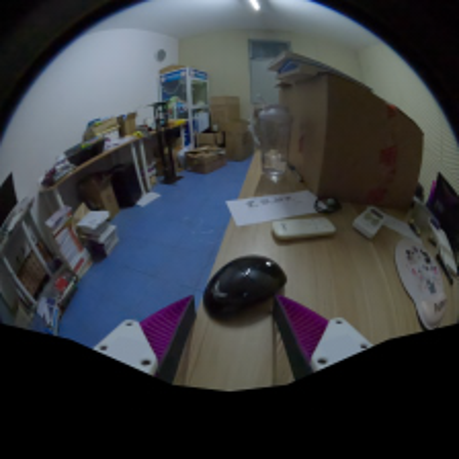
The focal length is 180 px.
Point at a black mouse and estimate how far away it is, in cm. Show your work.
Location: (242, 283)
Opposite edges: (231, 263), (252, 304)
Span in pixels = sqrt((252 - 231)^2 + (304 - 263)^2) = 46 px
True span: about 5.2 cm
Distance = focal length * true span / span in pixels = 180 * 5.2 / 46 = 20.3 cm
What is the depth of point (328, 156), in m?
0.332
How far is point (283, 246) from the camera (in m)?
0.279
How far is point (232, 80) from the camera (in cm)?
257.9
